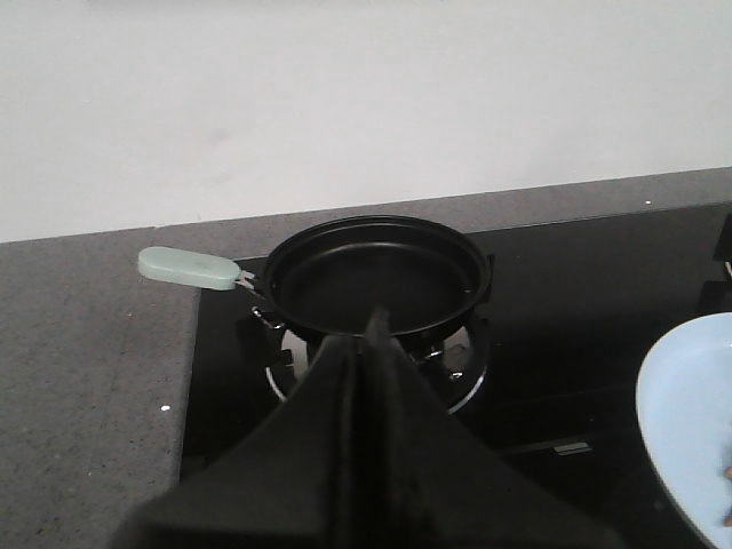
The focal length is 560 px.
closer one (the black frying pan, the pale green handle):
the pale green handle
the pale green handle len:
64 mm
